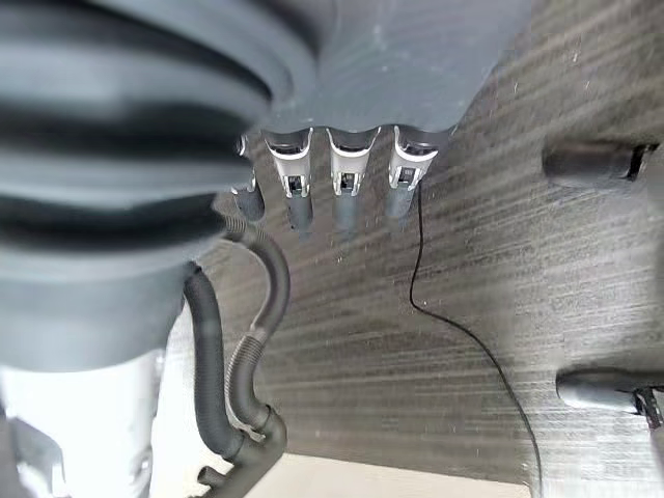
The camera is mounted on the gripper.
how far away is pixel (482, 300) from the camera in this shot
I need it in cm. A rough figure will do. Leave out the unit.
60

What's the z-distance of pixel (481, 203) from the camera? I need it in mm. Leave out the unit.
557

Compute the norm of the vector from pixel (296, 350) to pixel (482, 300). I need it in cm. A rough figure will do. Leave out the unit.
48

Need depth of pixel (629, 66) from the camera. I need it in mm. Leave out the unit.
420

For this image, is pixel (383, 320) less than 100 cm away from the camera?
Yes.

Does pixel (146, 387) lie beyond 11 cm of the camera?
No.

